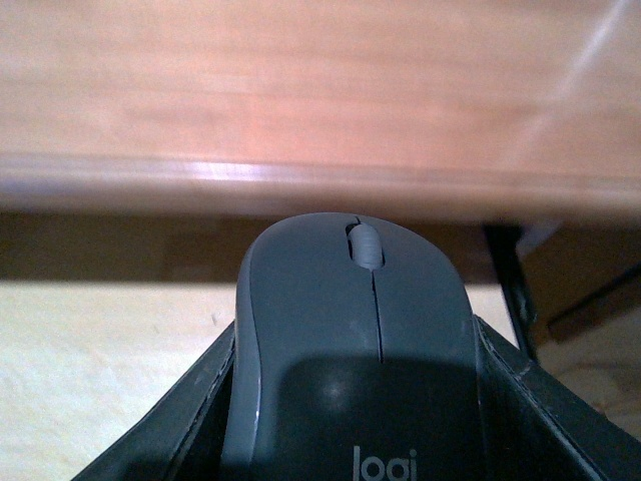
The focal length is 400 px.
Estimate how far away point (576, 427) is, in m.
0.064
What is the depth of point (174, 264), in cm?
19.9
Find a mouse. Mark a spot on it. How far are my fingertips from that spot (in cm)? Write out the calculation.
Where the fingertips would meet: at (352, 335), depth ≈ 10.0 cm
Mouse: at (355, 388), depth ≈ 7.4 cm
Forward = object depth − fingertip depth = 7.4 − 10.0 = -2.6 cm
Right of the fingertips ≈ -0.2 cm
Down from the fingertips ≈ 0.4 cm
Distance = √(forward² + right² + down²) = √((-2.6)² + (-0.2)² + 0.4²) = 2.6 cm
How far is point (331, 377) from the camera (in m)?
0.074
